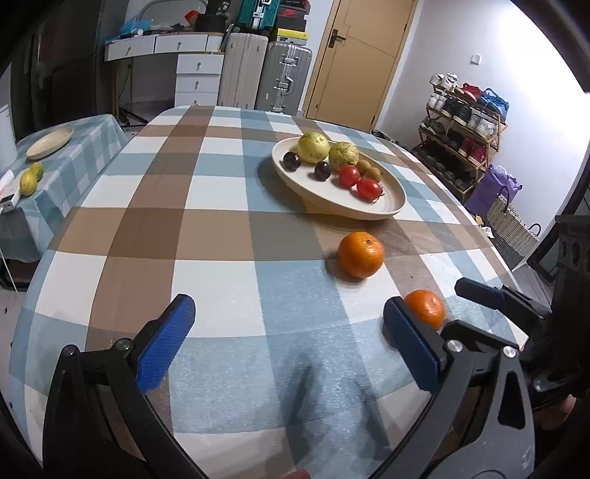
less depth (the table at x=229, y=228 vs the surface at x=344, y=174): the table at x=229, y=228
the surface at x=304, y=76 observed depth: 180.2 centimeters
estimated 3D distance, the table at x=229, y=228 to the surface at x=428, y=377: 21.7 centimeters
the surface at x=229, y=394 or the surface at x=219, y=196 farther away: the surface at x=219, y=196
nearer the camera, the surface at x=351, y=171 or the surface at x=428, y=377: the surface at x=428, y=377
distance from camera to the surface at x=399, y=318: 9.0 centimeters
